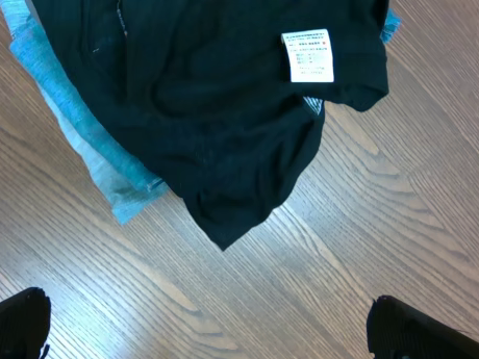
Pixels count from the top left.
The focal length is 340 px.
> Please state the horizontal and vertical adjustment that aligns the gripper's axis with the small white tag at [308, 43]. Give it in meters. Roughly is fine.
Right 0.05 m, up 0.06 m.
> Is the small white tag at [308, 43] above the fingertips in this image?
Yes.
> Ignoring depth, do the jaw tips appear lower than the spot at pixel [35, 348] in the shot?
No.
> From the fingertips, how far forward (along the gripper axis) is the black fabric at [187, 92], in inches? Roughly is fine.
5 in.
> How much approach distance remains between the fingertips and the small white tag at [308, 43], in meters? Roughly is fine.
0.13 m.
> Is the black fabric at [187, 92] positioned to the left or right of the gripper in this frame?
Left.
